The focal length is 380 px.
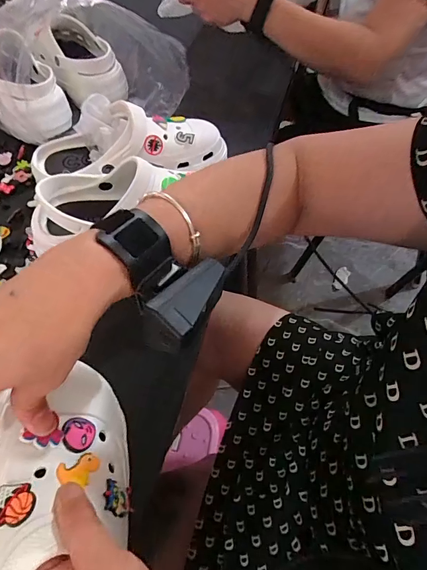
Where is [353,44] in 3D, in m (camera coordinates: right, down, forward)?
(0.231, -0.398, 0.604)

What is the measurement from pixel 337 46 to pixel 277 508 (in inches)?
27.92

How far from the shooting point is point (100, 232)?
0.234m

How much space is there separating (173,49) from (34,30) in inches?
9.24

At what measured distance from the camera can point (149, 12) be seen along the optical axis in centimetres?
106.9

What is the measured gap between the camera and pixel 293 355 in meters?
0.581

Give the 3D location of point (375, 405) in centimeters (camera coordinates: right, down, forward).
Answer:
(15.6, 11.6, 36.7)

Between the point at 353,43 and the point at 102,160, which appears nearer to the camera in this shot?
the point at 102,160

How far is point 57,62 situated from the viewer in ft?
2.034

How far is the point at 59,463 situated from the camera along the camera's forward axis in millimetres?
265

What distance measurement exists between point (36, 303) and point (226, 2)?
593 millimetres

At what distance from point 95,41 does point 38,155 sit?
299mm

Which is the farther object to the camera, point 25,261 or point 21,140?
point 21,140

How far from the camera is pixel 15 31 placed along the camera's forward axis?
59.1 cm

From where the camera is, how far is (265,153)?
13.02 inches

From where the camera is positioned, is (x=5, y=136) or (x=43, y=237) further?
(x=5, y=136)

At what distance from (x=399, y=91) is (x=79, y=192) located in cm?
75.6

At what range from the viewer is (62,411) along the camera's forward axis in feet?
0.947

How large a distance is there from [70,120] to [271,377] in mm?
529

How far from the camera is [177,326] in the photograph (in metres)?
0.225

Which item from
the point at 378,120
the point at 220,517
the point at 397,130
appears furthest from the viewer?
the point at 378,120

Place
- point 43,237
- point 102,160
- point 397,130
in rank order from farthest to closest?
point 102,160 > point 43,237 > point 397,130

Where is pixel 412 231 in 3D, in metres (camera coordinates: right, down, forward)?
(0.150, -0.041, 0.282)
